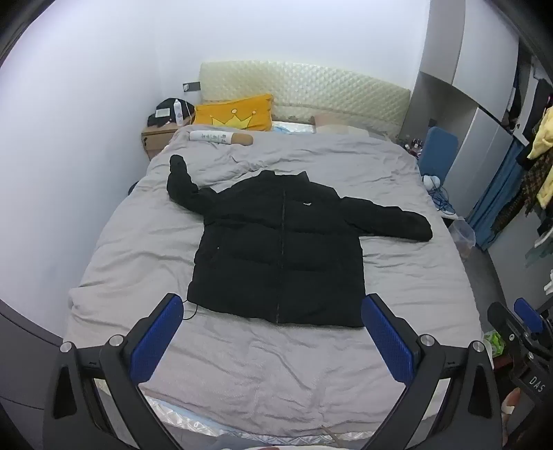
Prompt: Let me know the depth of pixel (368, 185).
Response: 1.09 m

Prompt: Let me know the depth of pixel (404, 135).
Response: 1.69 m

Prompt: Let me know the depth of pixel (389, 184).
Response: 1.12 m

